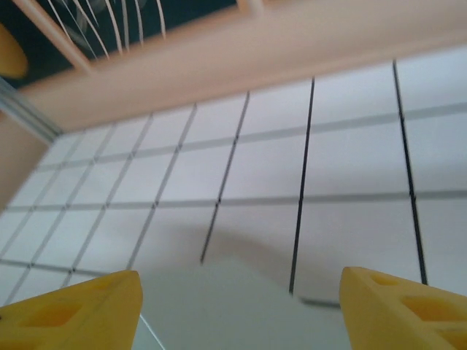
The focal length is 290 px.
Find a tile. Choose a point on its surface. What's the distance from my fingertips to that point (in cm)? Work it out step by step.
Where the fingertips would meet: at (239, 284), depth: about 9.3 cm
Tile: at (368, 235), depth: about 24.8 cm
Forward = object depth - fingertip depth = 24.8 - 9.3 = 15.5 cm
Right of the fingertips: about 11.5 cm
Down from the fingertips: about 1.5 cm
Distance = sqrt(forward^2 + right^2 + down^2) = sqrt(15.5^2 + 11.5^2 + 1.5^2) = 19.4 cm
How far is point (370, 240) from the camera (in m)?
0.245
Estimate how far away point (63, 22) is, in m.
0.468
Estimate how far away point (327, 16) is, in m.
0.365
